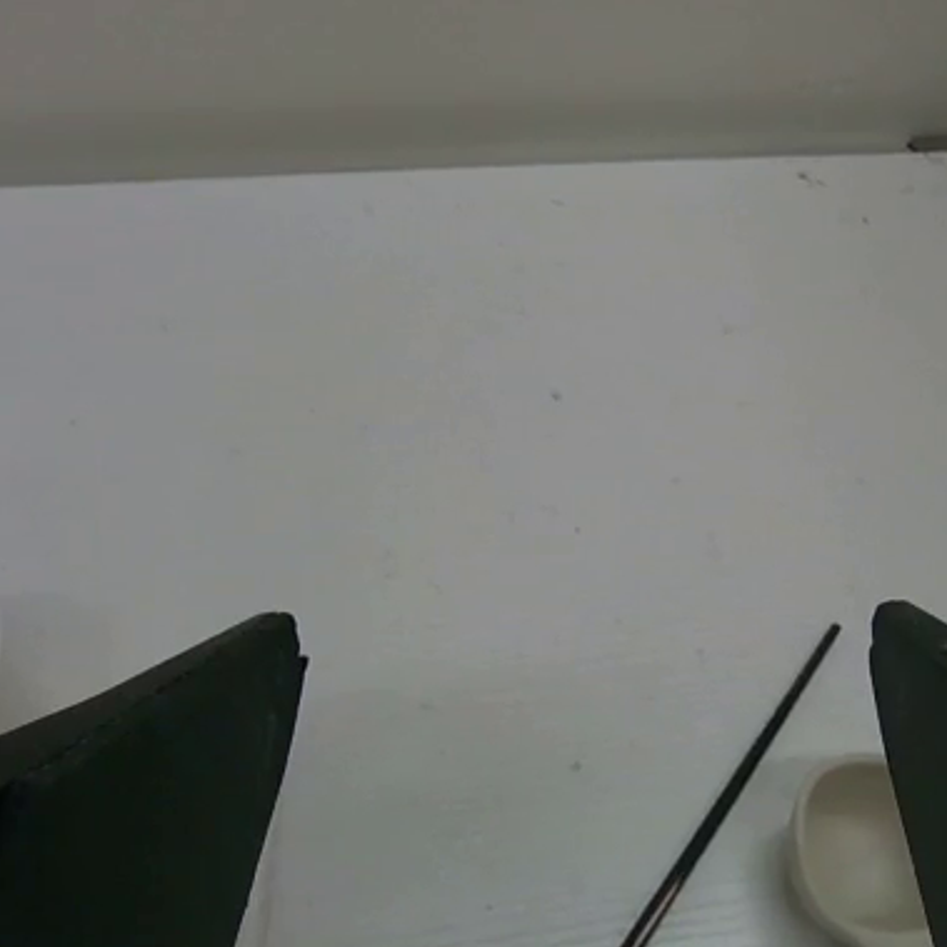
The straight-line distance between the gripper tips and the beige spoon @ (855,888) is 14.4 cm.
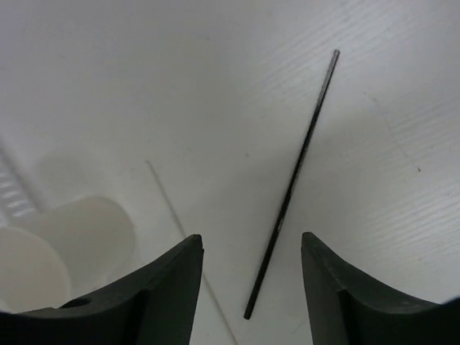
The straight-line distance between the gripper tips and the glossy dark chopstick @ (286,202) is 10.1 cm.
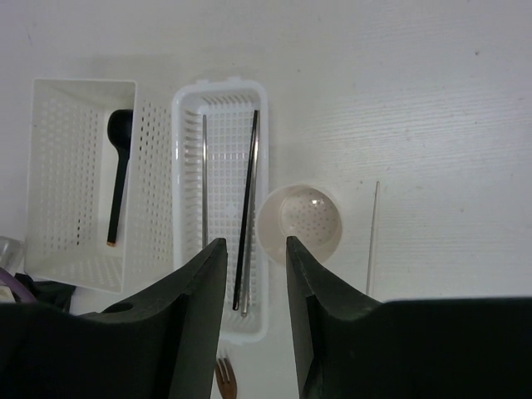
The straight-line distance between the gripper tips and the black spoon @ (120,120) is 27.8 cm.
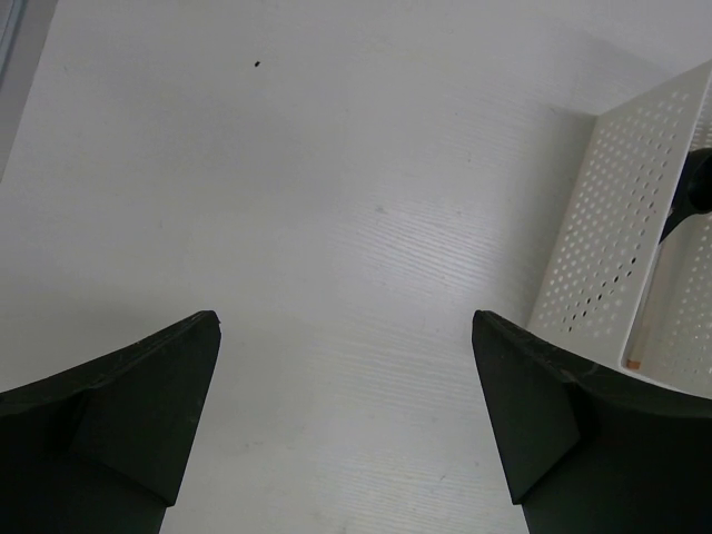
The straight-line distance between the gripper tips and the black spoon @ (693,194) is 31.5 cm.
